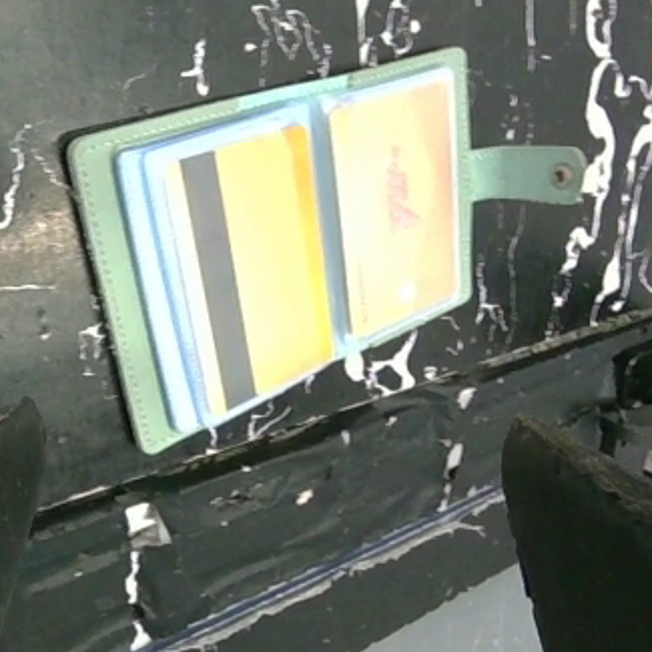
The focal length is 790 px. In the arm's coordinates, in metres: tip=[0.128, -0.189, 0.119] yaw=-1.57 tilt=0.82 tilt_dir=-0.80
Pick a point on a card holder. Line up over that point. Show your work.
Card holder: at (277, 229)
Where the gripper would land: (52, 293)
Error right in the picture ≈ 0.074 m
Error up in the picture ≈ 0.011 m
Picture right, in the arm's axes = (cos(yaw), sin(yaw)) = (cos(-1.57), sin(-1.57)) = (0.001, -1.000)
Picture up, in the arm's axes = (-sin(yaw), cos(yaw)) = (1.000, 0.001)
Move = error right × picture right + error up × picture up = 0.074 × (0.001, -1.000) + 0.011 × (1.000, 0.001) = (0.011, -0.074) m
Goal = tip + move = (0.128, -0.189) + (0.011, -0.074) = (0.139, -0.263) m
Distance to move = √(0.011² + (-0.074)²) = 0.075 m
Lined up before the move (within 0.02 m)? 0.075 ≥ 0.02, so no
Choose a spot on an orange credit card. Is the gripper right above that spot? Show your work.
Orange credit card: at (394, 133)
Where the gripper would land: (52, 293)
Error right in the picture ≈ 0.125 m
Error up in the picture ≈ 0.040 m
Picture right, in the arm's axes = (cos(yaw), sin(yaw)) = (cos(-1.57), sin(-1.57)) = (0.001, -1.000)
Picture up, in the arm's axes = (-sin(yaw), cos(yaw)) = (1.000, 0.001)
Move = error right × picture right + error up × picture up = 0.125 × (0.001, -1.000) + 0.040 × (1.000, 0.001) = (0.040, -0.125) m
Goal = tip + move = (0.128, -0.189) + (0.040, -0.125) = (0.168, -0.314) m
Distance to move = √(0.040² + (-0.125)²) = 0.131 m
Lined up (within 0.02 m)? 0.131 ≥ 0.02, so no
